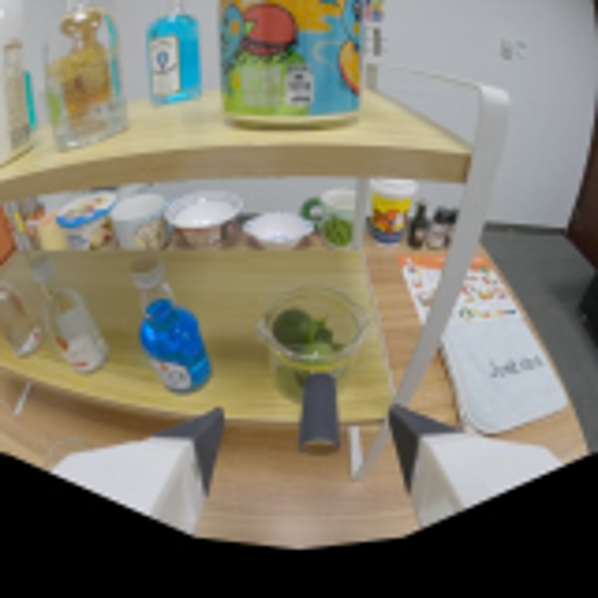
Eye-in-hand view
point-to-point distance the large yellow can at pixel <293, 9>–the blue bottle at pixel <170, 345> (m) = 0.18
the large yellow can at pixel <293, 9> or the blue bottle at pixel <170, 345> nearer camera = large yellow can
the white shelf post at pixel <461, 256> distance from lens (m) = 0.11
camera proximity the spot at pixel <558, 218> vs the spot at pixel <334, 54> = spot at pixel <334, 54>
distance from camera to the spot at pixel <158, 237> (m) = 0.59
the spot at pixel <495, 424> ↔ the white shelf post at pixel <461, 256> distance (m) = 0.33
